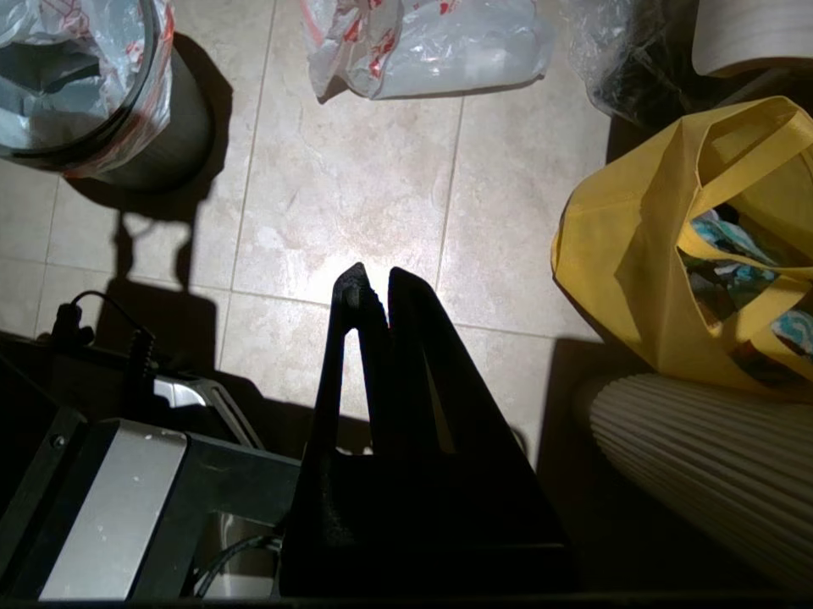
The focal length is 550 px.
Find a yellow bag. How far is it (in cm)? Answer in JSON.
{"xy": [744, 155], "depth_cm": 47.9}
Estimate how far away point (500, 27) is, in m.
0.718
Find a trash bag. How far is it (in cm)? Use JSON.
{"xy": [406, 47], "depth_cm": 74.7}
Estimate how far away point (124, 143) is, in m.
0.583
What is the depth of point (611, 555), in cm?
77.9
